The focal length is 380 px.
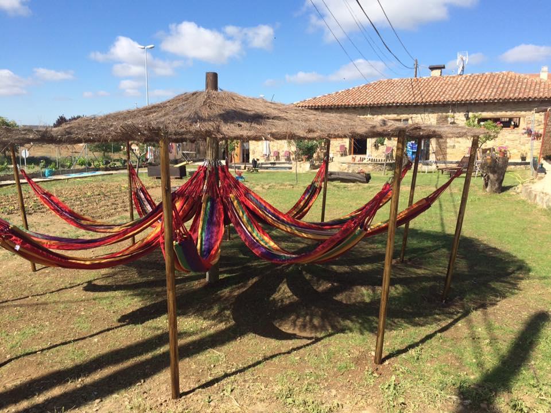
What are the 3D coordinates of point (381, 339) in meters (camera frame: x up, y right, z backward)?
(-0.91, 0.72, -2.57)

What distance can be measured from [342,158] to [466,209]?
8489 mm

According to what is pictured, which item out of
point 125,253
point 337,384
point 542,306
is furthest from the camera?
point 542,306

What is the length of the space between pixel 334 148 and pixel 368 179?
5980 mm

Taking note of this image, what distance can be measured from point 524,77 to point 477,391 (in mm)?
17792

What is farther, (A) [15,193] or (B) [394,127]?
(A) [15,193]

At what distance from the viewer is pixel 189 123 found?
234cm

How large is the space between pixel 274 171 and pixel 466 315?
12.3m

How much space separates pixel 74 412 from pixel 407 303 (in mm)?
2743

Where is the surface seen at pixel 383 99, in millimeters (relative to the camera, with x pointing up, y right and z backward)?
(4598, 4622, -16203)

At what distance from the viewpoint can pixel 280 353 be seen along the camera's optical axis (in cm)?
273

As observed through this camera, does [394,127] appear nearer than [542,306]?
Yes

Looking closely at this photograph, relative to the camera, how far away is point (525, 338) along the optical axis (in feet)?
9.51

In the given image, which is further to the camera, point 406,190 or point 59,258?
point 406,190

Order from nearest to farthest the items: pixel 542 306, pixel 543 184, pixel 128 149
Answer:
1. pixel 542 306
2. pixel 128 149
3. pixel 543 184

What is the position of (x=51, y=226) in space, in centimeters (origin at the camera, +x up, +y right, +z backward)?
(-33, -371, -626)

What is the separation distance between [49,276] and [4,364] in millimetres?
1637

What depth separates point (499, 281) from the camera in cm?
395

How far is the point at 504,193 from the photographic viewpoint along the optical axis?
8883 millimetres

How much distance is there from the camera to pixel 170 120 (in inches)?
92.8

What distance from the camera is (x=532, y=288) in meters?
3.80

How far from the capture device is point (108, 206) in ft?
26.7

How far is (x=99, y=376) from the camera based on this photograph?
8.03 ft
